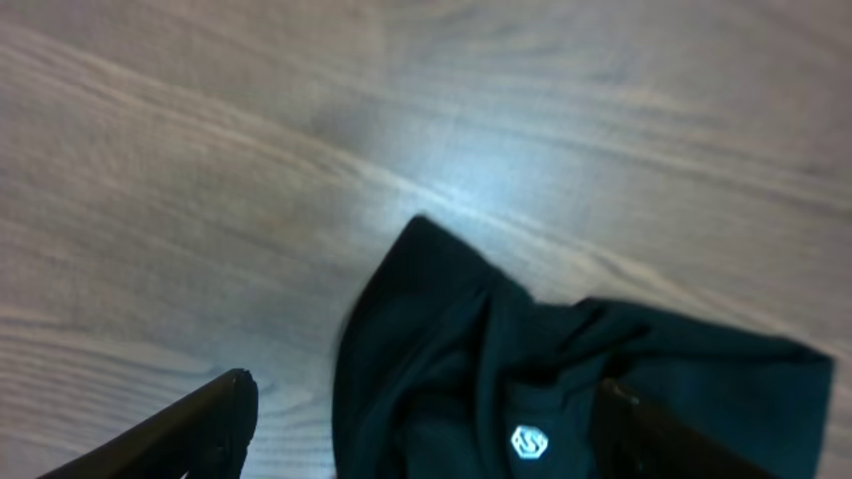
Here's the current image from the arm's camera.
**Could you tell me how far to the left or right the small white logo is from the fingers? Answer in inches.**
Roughly 2 in to the right for the small white logo.

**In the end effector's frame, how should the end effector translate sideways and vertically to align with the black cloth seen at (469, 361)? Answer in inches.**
In the end effector's frame, pointing the fingers straight at the black cloth seen at (469, 361) calls for a shift of 1 in to the right and 5 in down.

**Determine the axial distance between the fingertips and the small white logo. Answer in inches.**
Looks like 4 in.

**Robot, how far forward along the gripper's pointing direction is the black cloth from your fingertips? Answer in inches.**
Close to 6 in.

